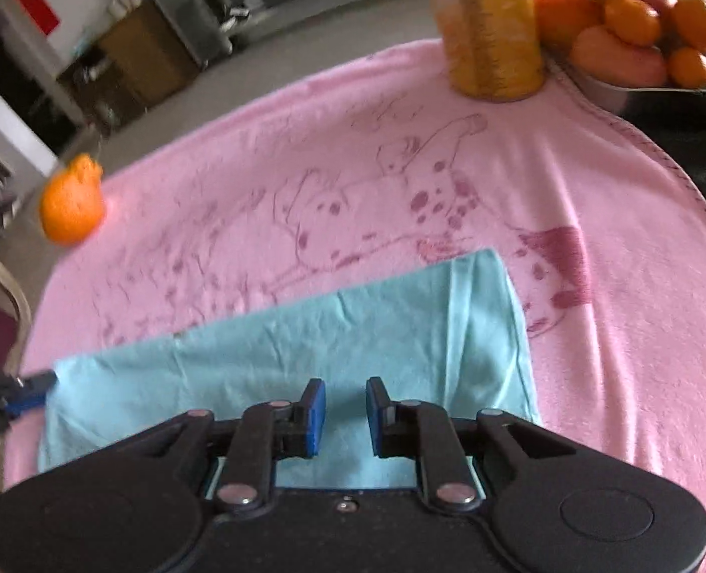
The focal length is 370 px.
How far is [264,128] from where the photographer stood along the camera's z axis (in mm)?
360

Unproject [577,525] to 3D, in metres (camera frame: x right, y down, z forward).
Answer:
(0.036, 0.037, 0.042)

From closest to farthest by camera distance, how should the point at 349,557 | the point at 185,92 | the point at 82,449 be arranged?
the point at 349,557 < the point at 82,449 < the point at 185,92

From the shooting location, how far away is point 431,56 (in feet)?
1.07

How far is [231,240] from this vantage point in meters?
0.28

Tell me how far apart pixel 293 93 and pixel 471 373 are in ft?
1.16

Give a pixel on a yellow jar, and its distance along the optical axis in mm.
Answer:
(491, 28), 210 mm

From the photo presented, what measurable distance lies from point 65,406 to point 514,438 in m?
0.32

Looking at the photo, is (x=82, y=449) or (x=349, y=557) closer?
(x=349, y=557)

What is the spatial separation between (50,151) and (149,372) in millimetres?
3729

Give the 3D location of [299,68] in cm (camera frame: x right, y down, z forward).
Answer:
(-21.8, -90.4, 134.7)

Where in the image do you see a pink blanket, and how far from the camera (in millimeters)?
[617,253], 171 millimeters

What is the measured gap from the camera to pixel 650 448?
0.12 metres

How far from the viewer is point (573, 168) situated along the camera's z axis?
0.681 ft

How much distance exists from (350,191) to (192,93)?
1.91m

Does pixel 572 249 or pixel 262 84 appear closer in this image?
pixel 572 249

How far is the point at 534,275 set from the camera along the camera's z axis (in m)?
0.18

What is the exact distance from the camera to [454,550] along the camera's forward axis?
0.139 ft

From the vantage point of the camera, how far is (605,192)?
19.1cm

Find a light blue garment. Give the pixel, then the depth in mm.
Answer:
(341, 333), 189 mm
